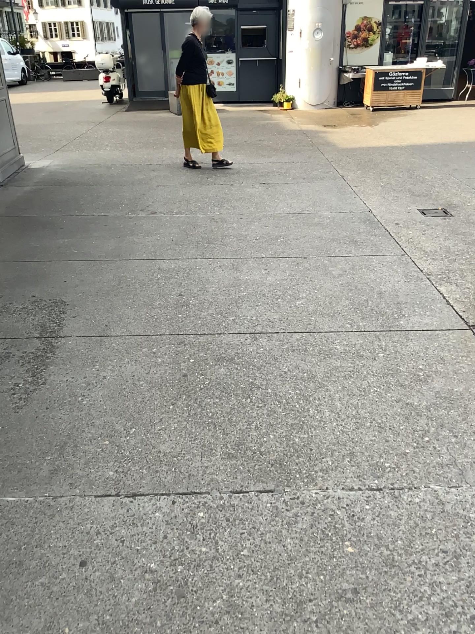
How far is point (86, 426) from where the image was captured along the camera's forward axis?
2.16 meters

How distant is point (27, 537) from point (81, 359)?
1.07 m

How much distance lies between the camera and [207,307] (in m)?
3.13

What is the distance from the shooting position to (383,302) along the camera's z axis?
3133 mm

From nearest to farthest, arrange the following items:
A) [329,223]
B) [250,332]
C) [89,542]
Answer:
[89,542] < [250,332] < [329,223]

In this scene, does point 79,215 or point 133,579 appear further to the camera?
point 79,215

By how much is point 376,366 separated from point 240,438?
2.69ft

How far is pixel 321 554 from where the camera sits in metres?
1.60

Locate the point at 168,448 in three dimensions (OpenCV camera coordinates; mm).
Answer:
(-265, 535, 2041)

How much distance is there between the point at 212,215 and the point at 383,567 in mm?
3634

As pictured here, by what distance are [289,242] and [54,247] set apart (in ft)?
6.01

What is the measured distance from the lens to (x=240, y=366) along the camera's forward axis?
2545mm

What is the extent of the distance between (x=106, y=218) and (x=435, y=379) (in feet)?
10.9

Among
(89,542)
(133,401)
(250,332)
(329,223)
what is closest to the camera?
(89,542)

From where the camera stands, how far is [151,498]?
1813 millimetres

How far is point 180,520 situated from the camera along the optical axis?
173 centimetres

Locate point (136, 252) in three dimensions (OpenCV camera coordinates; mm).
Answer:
(-753, -431, 3951)

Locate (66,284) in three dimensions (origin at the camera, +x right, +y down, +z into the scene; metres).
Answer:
(-1.12, -0.17, 3.46)

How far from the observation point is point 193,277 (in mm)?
3525

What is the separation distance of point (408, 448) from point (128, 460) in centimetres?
106

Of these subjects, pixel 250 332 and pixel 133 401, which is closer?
pixel 133 401

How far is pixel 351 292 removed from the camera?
327 cm
